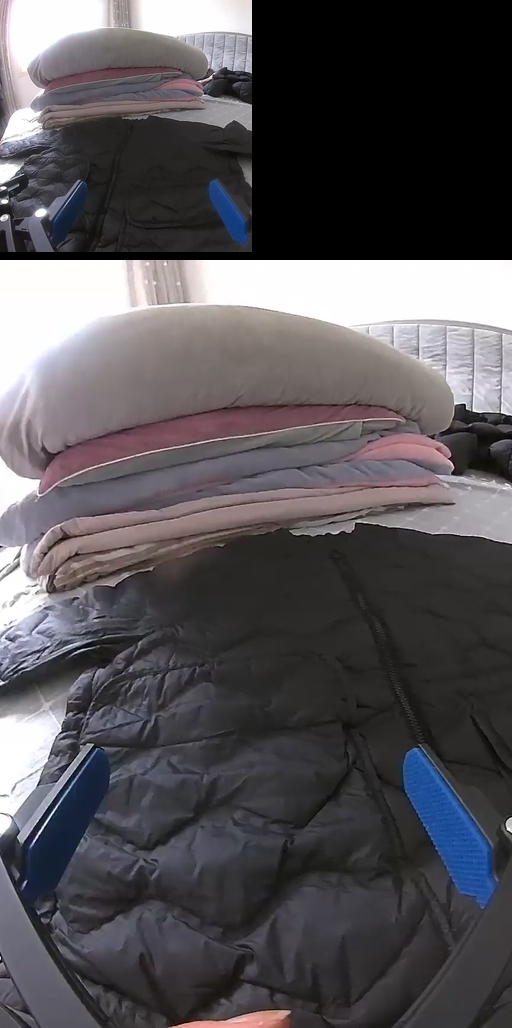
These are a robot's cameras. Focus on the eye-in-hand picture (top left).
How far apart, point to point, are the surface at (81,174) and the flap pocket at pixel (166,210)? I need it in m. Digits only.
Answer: 0.207
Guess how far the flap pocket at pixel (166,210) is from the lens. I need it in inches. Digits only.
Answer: 8.8
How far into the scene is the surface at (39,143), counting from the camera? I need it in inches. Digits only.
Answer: 19.1
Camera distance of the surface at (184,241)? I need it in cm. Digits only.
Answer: 16.3
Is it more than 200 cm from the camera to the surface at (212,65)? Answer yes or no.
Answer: no
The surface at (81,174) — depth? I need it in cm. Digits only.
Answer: 33.2
